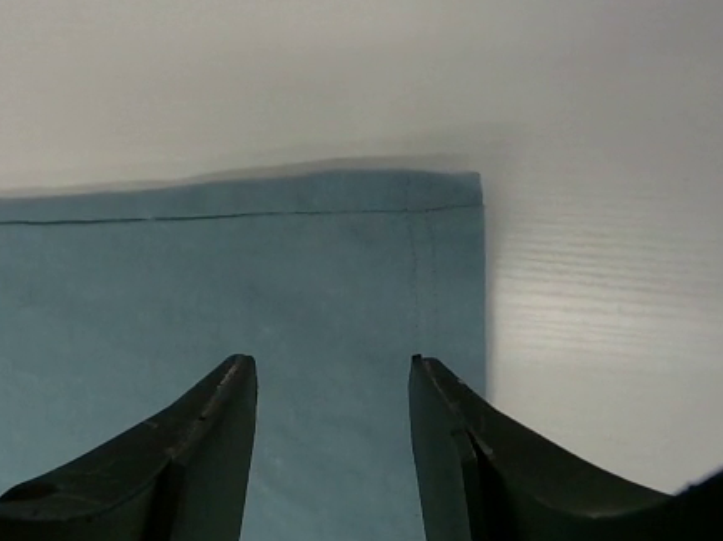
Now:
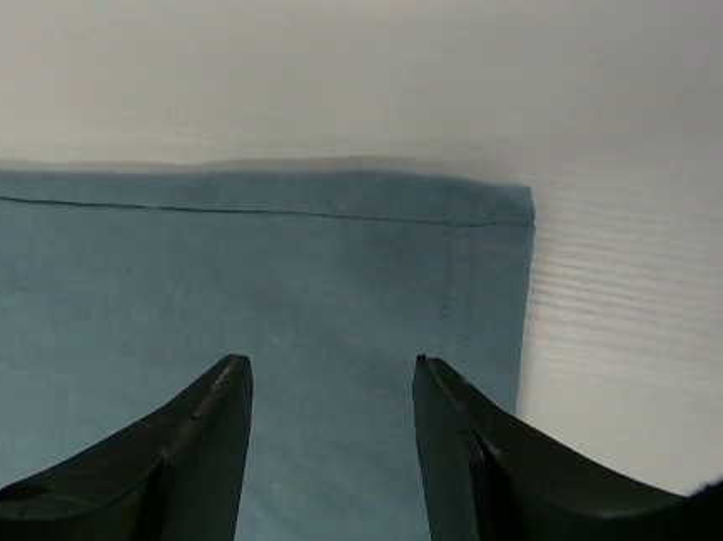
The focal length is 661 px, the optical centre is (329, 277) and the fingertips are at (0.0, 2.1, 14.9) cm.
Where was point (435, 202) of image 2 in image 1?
[395, 192]
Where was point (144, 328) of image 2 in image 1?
[149, 328]
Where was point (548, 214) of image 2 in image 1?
[499, 195]
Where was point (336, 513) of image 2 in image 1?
[334, 482]
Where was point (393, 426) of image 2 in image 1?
[377, 398]
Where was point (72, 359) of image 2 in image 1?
[87, 362]
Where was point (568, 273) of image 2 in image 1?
[521, 246]
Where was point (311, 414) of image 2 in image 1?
[303, 393]
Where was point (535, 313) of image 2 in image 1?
[493, 284]
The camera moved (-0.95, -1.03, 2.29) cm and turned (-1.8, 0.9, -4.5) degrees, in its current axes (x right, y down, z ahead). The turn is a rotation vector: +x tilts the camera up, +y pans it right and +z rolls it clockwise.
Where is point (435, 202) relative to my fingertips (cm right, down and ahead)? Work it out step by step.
Same point in image 1: (395, 192)
Lens distortion: small
With the camera's turn undone = (395, 192) rotated by (1.8, -0.9, 4.5) degrees = (392, 176)
Parallax in x = 392 - 435 = -43 px
Pixels from centre = 392 - 329 = 63 px
Depth = (focal length · move right - pixels from centre · move ahead) / parallax = (661 · (-0.95) - 63 · 2.29) / (-43) = (-627.95 - 144.27) / (-43) = -772.22 / (-43) = 18.0 cm
Right of the camera = (x - centre x) · depth / focal length = (435 - 329) · 18.0 / 661 = 2.9 cm
Down from the camera = (y - centre y) · depth / focal length = (202 - 277) · 18.0 / 661 = -2.0 cm
Offset = (right, down, depth) - fingertips = (2.9, -2.0, 18.0) - (0.0, 2.1, 14.9) = (2.9, -4.1, 3.1) cm
Between the fingers? no
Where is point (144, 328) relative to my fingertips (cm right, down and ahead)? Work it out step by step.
Same point in image 1: (149, 328)
Lens distortion: small
With the camera's turn undone = (149, 328) rotated by (1.8, -0.9, 4.5) degrees = (135, 293)
Parallax in y = 293 - 328 = -35 px
Pixels from centre = 293 - 277 = 16 px
Depth = (focal length · move down - pixels from centre · move ahead) / parallax = (661 · (-1.03) - 16 · 2.29) / (-35) = (-680.83 - 36.64) / (-35) = -717.47 / (-35) = 20.5 cm
Right of the camera = (x - centre x) · depth / focal length = (144 - 329) · 20.5 / 661 = -5.7 cm
Down from the camera = (y - centre y) · depth / focal length = (328 - 277) · 20.5 / 661 = 1.6 cm
Offset = (right, down, depth) - fingertips = (-5.7, 1.6, 20.5) - (0.0, 2.1, 14.9) = (-5.7, -0.5, 5.6) cm
Between the fingers? no
